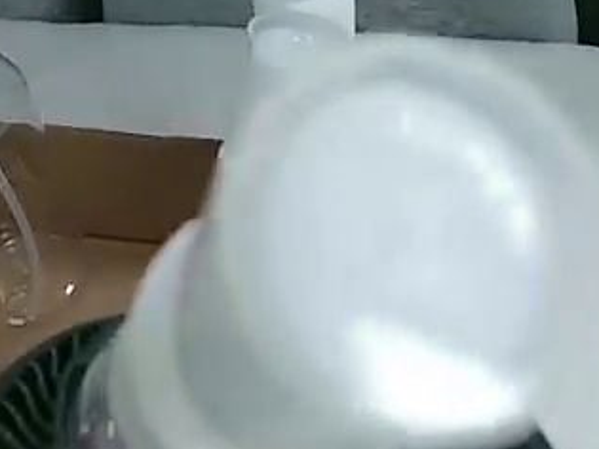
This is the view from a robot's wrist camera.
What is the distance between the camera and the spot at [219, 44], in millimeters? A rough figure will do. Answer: 434 mm.
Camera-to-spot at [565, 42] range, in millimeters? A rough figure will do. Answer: 422 mm.
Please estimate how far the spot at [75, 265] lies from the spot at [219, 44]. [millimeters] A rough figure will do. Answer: 156 mm.
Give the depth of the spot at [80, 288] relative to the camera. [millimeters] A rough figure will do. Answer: 322 mm.
